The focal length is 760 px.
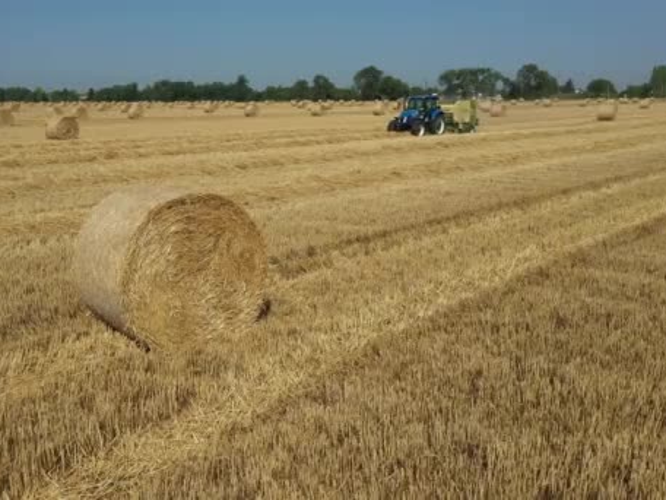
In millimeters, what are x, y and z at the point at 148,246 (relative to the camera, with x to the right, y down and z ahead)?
(-1468, -29, 5954)

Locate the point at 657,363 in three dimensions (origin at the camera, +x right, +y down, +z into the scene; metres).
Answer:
(2.17, 0.76, 5.19)

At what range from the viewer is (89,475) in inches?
145

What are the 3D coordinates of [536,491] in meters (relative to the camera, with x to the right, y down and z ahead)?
(0.93, 1.11, 3.54)

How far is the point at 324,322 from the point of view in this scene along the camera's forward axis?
20.1 ft

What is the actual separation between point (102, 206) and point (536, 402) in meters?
3.80

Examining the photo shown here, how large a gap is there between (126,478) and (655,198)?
37.6 ft

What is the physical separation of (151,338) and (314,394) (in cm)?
166

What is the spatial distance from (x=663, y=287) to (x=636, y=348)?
198 centimetres

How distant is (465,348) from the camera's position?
18.0 ft

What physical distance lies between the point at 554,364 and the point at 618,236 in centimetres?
516

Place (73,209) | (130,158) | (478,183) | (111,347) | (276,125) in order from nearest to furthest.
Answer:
(111,347)
(73,209)
(478,183)
(130,158)
(276,125)

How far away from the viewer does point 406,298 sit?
6.85 meters

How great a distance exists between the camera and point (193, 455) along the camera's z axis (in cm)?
387

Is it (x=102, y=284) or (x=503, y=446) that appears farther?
(x=102, y=284)

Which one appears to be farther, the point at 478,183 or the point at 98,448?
the point at 478,183

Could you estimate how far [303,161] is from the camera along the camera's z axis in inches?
783

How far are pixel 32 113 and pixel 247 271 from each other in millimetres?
47394

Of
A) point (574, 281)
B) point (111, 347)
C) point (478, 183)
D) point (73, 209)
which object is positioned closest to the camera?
point (111, 347)

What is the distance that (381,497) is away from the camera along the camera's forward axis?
11.3ft

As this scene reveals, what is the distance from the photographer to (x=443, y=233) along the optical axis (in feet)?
33.6

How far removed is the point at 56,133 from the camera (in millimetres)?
25110

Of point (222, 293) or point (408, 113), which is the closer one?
point (222, 293)
